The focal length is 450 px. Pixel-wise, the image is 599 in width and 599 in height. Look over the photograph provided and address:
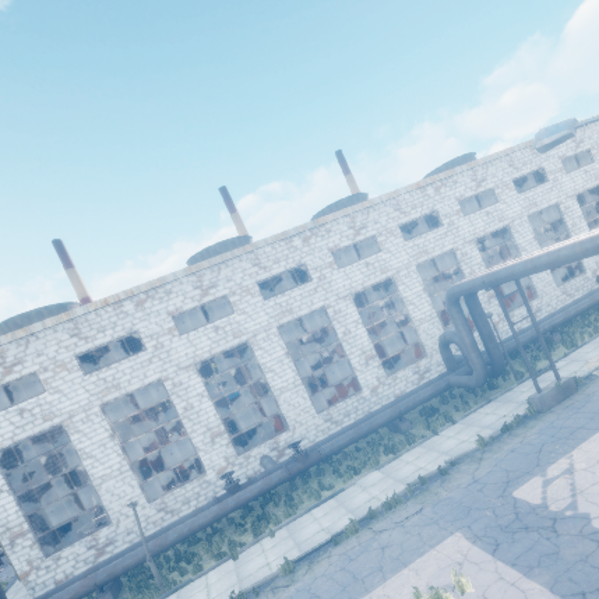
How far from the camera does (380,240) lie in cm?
2571

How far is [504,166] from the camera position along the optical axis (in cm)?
2848

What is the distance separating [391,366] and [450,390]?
21.9 feet

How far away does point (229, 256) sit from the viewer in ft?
76.9

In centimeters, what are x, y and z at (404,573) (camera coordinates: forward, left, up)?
(982, -248, -649)

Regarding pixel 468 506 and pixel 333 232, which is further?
pixel 333 232

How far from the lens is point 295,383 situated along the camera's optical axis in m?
23.3

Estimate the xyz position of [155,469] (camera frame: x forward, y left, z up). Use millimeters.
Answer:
(33897, 10682, -12951)

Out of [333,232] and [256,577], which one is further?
[333,232]

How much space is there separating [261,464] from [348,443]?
16.7ft

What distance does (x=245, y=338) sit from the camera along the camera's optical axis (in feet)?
75.9

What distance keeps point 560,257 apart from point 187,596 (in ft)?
50.5

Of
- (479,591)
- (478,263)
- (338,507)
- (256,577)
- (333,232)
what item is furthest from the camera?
(478,263)

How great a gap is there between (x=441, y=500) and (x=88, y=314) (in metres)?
17.6

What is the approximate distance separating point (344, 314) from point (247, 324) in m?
5.25

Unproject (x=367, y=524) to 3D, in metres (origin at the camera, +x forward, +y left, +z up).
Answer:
(12.94, -2.11, -6.90)

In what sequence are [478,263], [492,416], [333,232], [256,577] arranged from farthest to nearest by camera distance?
[478,263]
[333,232]
[492,416]
[256,577]

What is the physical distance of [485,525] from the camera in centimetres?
1009

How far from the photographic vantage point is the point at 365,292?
43.6m

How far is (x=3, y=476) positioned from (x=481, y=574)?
796 inches

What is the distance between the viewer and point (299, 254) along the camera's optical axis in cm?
2452

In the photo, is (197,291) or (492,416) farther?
(197,291)

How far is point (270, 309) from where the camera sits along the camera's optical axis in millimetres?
23670
